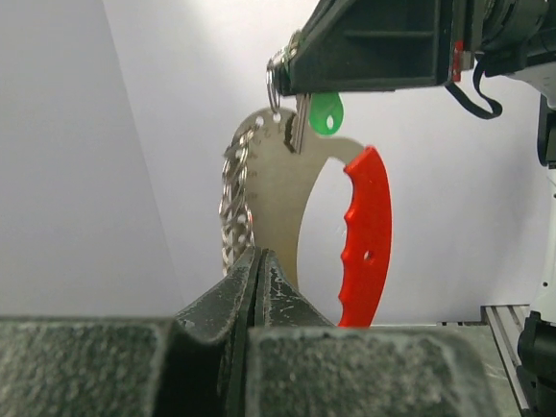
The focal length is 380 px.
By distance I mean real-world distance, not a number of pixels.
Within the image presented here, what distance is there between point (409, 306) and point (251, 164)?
0.732m

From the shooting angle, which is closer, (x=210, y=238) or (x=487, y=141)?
(x=487, y=141)

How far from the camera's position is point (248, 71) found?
2.538 ft

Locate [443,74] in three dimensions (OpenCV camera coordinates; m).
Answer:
(0.082, -0.066, 0.186)

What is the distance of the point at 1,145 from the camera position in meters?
0.606

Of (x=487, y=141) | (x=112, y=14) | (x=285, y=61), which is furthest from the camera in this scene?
(x=112, y=14)

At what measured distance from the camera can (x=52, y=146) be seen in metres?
0.690

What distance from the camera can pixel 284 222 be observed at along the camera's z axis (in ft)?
0.558

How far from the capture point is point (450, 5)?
0.179 metres

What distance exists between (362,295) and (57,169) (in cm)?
68.1

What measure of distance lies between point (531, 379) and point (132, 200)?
82.2 centimetres

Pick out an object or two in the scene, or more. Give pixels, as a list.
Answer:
- keyring (271, 94)
- chain (232, 207)

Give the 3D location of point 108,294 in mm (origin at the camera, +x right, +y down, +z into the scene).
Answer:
(-356, 180, 780)

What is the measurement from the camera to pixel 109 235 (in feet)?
2.615

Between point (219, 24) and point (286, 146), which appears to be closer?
point (286, 146)

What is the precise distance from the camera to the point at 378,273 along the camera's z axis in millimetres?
201

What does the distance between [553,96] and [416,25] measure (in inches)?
11.59

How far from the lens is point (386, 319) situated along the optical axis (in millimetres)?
817
